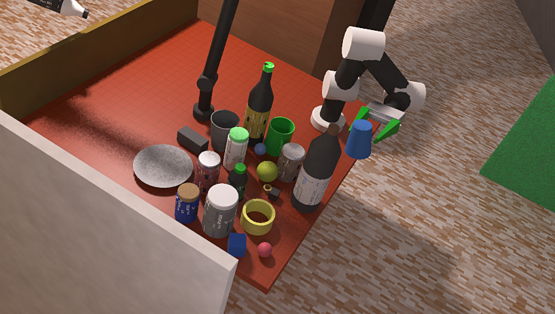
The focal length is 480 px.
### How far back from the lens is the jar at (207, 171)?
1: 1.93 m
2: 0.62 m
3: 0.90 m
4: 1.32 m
4

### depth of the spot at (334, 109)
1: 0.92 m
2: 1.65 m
2

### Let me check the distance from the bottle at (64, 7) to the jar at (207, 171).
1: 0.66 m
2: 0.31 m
1

